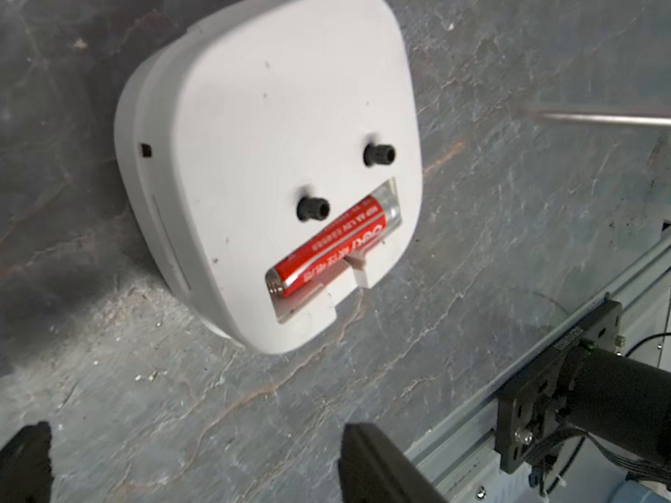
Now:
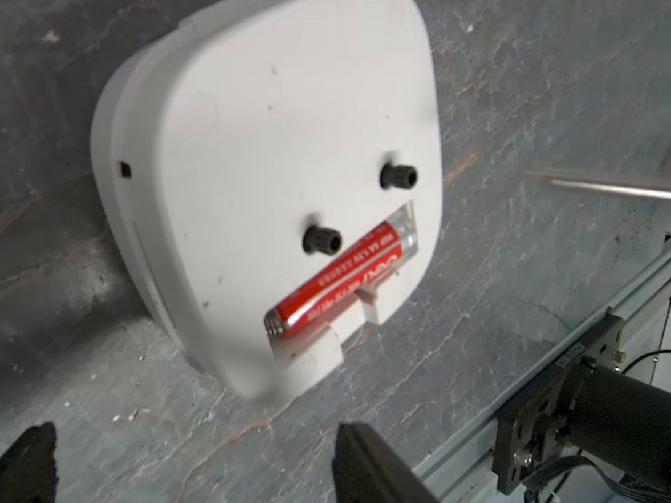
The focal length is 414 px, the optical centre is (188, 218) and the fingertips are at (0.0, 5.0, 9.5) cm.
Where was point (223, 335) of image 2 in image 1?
[231, 290]
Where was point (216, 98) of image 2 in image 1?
[220, 88]
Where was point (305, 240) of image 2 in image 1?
[299, 208]
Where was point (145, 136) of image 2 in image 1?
[163, 120]
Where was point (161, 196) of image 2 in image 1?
[177, 169]
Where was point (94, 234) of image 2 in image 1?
[118, 213]
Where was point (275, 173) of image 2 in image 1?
[271, 153]
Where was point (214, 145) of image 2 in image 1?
[220, 128]
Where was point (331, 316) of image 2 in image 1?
[325, 280]
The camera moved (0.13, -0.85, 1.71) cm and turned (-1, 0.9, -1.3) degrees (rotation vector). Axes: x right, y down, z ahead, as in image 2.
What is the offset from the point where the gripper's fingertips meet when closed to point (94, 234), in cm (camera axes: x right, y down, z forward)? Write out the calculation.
In image 1: (118, 213)
Lens distortion: small
Corrected for the turn = (118, 213) rotated by (1, -0.9, 1.3) degrees = (111, 204)
Disparity in y = 204 - 234 = -30 px
Pixels from centre = 204 - 218 = -14 px
Depth = (focal length · move down - pixels from centre · move ahead) / disparity = (414 · (-0.85) - (-14) · 1.71) / (-30) = (-351.9 - (-23.94)) / (-30) = -327.96 / (-30) = 10.9 cm
Right of the camera = (x - centre x) · depth / focal length = (94 - 188) · 10.9 / 414 = -2.5 cm
Down from the camera = (y - centre y) · depth / focal length = (234 - 218) · 10.9 / 414 = 0.4 cm
Offset = (right, down, depth) - fingertips = (-2.5, 0.4, 10.9) - (0.0, 5.0, 9.5) = (-2.5, -4.6, 1.4) cm
Would closing now pinch that exact spot? no
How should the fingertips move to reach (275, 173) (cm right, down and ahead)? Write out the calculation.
In image 1: (271, 153)
Lens distortion: small
Corrected for the turn = (271, 153) rotated by (1, -0.9, 1.3) degrees = (266, 148)
Disparity in y = 148 - 173 = -25 px
Pixels from centre = 148 - 218 = -70 px
Depth = (focal length · move down - pixels from centre · move ahead) / disparity = (414 · (-0.85) - (-70) · 1.71) / (-25) = (-351.9 - (-119.7)) / (-25) = -232.2 / (-25) = 9.3 cm
Right of the camera = (x - centre x) · depth / focal length = (275 - 188) · 9.3 / 414 = 2.0 cm
Down from the camera = (y - centre y) · depth / focal length = (173 - 218) · 9.3 / 414 = -1.0 cm
Offset = (right, down, depth) - fingertips = (2.0, -1.0, 9.3) - (0.0, 5.0, 9.5) = (2.0, -6.0, -0.2) cm
Would closing now pinch that exact spot? no
